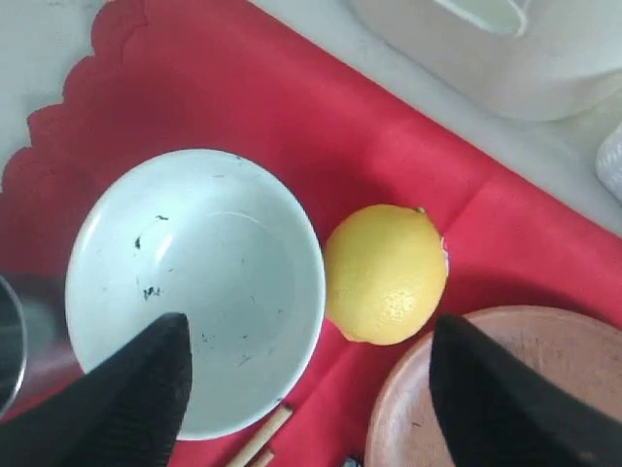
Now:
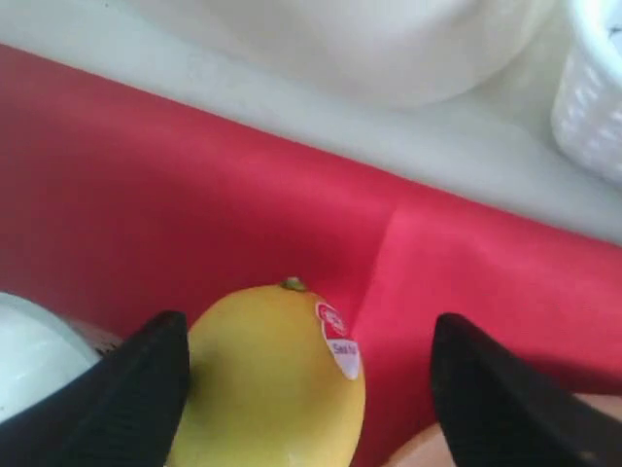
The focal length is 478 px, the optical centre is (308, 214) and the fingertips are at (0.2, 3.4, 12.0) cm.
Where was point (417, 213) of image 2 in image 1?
[503, 187]
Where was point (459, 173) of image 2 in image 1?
[532, 171]
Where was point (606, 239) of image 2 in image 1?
[619, 236]
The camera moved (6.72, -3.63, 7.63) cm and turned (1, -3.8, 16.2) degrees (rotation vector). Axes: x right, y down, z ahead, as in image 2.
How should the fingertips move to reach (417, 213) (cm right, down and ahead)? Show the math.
Match in image 1: (503, 187)
Lens distortion: small
Without the rotation = (503, 187) rotated by (-1, 3.8, -16.2) degrees = (526, 135)
Parallax in x = 526 − 417 = 109 px
Pixels from centre = 526 − 308 = 218 px
Depth = (focal length × move right − pixels from centre × move ahead) ÷ parallax = (478 × 6.72 − 218 × 7.63) ÷ 109 = (3212.16 − 1663.34) ÷ 109 = 1548.82 ÷ 109 = 14.2 cm
Right of the camera = (x − centre x) × depth ÷ focal length = (417 − 308) × 14.2 ÷ 478 = 3.2 cm
Down from the camera = (y − centre y) × depth ÷ focal length = (213 − 214) × 14.2 ÷ 478 = 0.0 cm
From the fingertips = (right, down, depth) − fingertips = (3.2, 0.0, 14.2) − (0.2, 3.4, 12.0) = (3.0, -3.4, 2.2) cm
Between the fingers? no
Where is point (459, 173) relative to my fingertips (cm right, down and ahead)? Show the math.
Match in image 1: (532, 171)
Lens distortion: small
Without the rotation = (532, 171) rotated by (-1, 3.8, -16.2) degrees = (550, 111)
Parallax in x = 550 − 459 = 91 px
Pixels from centre = 550 − 308 = 242 px
Depth = (focal length × move right − pixels from centre × move ahead) ÷ parallax = (478 × 6.72 − 242 × 7.63) ÷ 91 = (3212.16 − 1846.46) ÷ 91 = 1365.7 ÷ 91 = 15.0 cm
Right of the camera = (x − centre x) × depth ÷ focal length = (459 − 308) × 15.0 ÷ 478 = 4.7 cm
Down from the camera = (y − centre y) × depth ÷ focal length = (173 − 214) × 15.0 ÷ 478 = -1.3 cm
From the fingertips = (right, down, depth) − fingertips = (4.7, -1.3, 15.0) − (0.2, 3.4, 12.0) = (4.5, -4.7, 3.0) cm
Between the fingers? no
